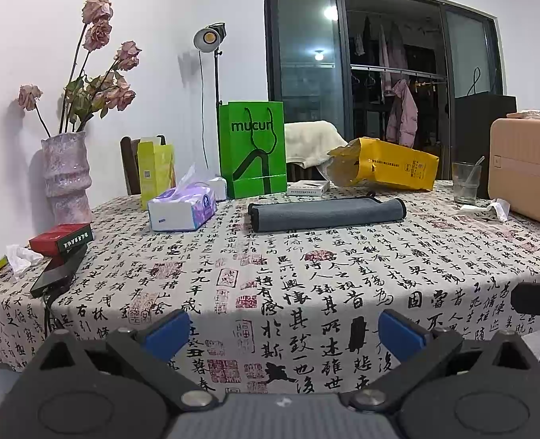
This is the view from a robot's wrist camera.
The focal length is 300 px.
Seen from the camera, the table at (x=286, y=276) lies at a depth of 13.7 inches.
Going straight from point (x=161, y=107) to the yellow bag at (x=386, y=166) covers 50.7 inches.
For the green paper bag at (x=253, y=149) versus the vase at (x=66, y=176), the deeper object is the green paper bag.
In this image, the yellow bag at (x=386, y=166) is behind the grey towel at (x=326, y=214) by roughly 9.0 inches.
The picture puts the tissue pack at (x=181, y=210) at a depth of 21.0 inches.
The distance between the lens and point (x=459, y=100) is 32.0 inches.
From the camera, point (x=406, y=166) is more distant than point (x=519, y=127) by 11.6 inches.
Between point (x=380, y=298) and point (x=161, y=107), the one more in the foreground is point (x=380, y=298).
